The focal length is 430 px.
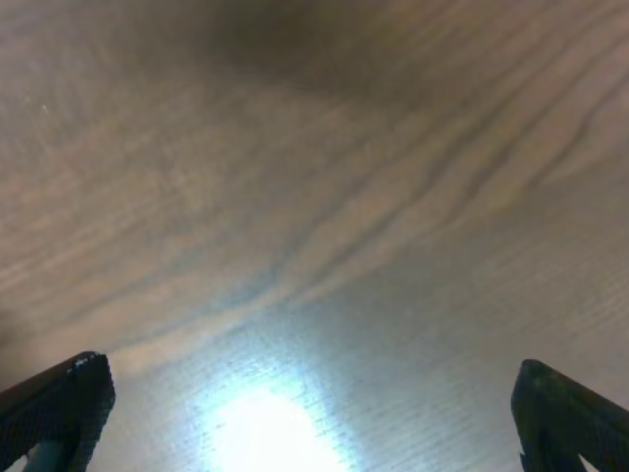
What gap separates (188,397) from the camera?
9.33 inches

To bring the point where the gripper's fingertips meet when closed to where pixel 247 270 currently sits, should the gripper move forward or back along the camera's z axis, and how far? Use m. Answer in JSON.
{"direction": "forward", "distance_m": 0.137}

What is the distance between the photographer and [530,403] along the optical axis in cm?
9.0

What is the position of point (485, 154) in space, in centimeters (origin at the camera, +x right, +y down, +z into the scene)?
(9.3, -4.5, 23.2)

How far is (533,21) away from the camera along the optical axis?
0.227 metres

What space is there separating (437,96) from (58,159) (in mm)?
205

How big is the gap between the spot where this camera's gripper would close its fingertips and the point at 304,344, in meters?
0.145

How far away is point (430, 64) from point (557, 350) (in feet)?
0.576

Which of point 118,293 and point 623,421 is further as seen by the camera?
point 118,293

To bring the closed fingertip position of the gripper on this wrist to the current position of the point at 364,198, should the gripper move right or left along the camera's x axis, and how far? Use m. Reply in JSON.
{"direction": "right", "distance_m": 0.029}

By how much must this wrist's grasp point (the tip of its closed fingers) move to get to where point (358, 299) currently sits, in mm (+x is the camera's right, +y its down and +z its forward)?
(26, 1, 141)

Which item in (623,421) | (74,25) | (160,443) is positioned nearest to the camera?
(623,421)

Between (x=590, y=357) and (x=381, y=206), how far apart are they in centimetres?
15.0

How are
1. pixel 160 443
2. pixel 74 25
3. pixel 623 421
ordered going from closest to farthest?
pixel 623 421 < pixel 74 25 < pixel 160 443

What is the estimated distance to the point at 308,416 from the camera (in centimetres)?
24.1

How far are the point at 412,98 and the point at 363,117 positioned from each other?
2.8 centimetres

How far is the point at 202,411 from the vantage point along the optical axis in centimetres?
23.8

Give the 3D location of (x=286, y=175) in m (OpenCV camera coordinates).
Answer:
(-0.015, -0.033, 0.228)

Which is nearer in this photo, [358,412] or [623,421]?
[623,421]

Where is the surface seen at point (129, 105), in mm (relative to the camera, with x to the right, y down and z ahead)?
(-98, -69, 221)

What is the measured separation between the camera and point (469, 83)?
228 mm

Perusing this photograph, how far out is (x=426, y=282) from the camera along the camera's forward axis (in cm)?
23.7

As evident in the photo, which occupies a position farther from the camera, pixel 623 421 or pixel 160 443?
pixel 160 443

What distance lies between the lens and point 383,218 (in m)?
0.233

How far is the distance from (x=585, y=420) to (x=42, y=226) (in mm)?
248

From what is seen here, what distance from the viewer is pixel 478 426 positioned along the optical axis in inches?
9.69
